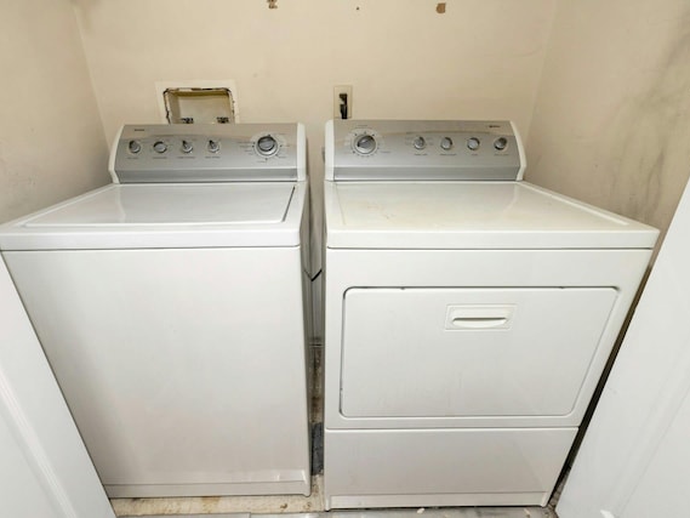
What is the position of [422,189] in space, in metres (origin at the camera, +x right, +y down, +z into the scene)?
(0.25, -0.22, 1.10)

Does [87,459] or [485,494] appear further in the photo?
[485,494]

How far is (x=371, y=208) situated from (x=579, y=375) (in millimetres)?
688

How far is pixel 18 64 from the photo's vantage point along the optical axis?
97 cm

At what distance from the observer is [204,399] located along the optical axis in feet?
2.97

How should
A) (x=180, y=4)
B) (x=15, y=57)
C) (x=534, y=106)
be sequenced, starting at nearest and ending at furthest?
(x=15, y=57), (x=180, y=4), (x=534, y=106)

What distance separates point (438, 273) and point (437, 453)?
0.60 m

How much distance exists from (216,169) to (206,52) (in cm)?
54

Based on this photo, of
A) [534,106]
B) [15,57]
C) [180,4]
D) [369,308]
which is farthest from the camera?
[534,106]

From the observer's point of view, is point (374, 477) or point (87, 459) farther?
point (374, 477)

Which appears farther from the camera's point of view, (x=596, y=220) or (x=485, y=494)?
(x=485, y=494)

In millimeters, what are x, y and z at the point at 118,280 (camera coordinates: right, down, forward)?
(-511, 49, 733)

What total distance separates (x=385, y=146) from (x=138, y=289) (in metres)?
0.90

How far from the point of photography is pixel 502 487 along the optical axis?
3.61 ft

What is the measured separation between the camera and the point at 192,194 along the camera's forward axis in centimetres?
102

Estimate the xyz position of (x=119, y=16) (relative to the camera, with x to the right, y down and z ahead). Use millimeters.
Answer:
(-869, -934, 1253)

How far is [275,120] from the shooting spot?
1.44m

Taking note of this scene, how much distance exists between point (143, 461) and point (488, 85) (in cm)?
188

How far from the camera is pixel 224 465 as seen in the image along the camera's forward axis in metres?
1.04

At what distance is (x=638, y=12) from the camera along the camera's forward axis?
3.38 ft

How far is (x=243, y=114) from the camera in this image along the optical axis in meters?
1.43

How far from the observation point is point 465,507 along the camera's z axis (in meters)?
1.16

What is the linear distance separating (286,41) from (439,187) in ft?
2.81
